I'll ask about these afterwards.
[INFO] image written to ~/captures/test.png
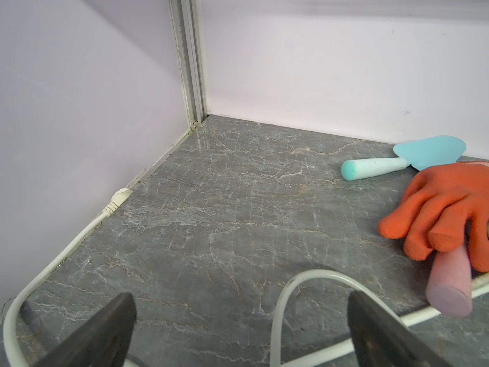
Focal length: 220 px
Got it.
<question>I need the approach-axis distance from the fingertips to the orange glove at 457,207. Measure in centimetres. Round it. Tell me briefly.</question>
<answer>11cm ahead.</answer>
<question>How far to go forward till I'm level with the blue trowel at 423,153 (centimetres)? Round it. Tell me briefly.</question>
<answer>Looks like 24cm.</answer>
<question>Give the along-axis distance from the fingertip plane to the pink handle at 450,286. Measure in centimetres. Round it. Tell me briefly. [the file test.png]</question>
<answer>5cm ahead.</answer>
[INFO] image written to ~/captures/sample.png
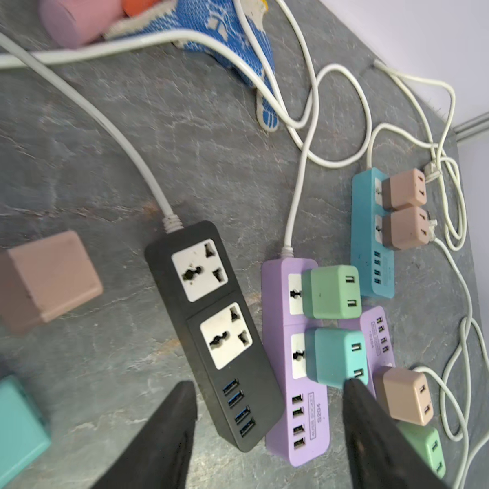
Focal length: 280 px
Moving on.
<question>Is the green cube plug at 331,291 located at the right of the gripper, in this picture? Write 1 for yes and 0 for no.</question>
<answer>1</answer>
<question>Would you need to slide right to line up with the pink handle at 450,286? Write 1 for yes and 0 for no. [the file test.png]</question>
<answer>1</answer>
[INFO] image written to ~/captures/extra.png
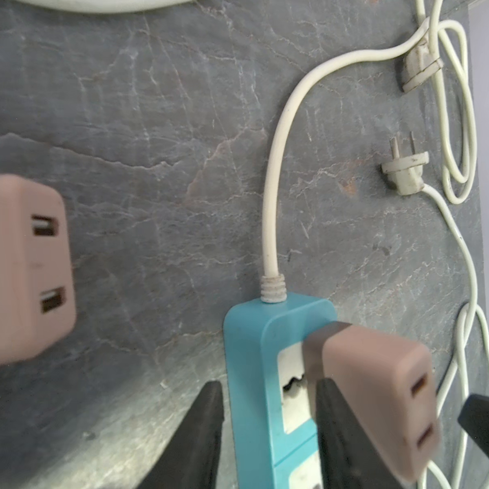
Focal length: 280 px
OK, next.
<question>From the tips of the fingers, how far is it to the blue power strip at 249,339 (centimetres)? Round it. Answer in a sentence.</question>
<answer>That's about 3cm.</answer>
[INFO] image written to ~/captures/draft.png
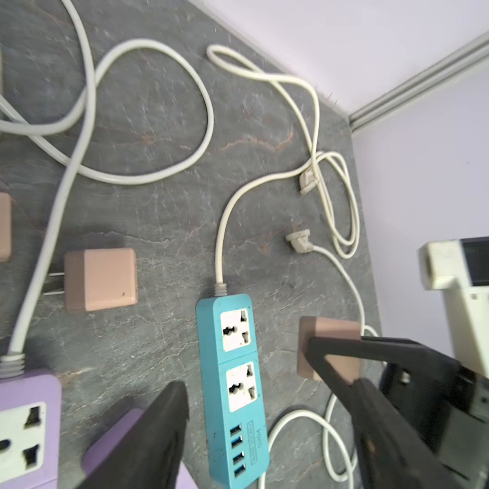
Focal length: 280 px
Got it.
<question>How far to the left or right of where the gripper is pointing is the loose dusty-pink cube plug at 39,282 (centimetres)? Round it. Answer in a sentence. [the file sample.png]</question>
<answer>That's 12cm left.</answer>
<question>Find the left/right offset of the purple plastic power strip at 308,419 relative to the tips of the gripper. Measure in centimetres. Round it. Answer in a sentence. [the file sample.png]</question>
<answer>It comes to 4cm right.</answer>
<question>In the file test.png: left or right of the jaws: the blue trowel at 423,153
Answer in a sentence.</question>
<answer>That's right.</answer>
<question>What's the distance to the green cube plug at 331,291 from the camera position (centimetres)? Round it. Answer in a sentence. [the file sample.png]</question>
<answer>I'd say 22cm.</answer>
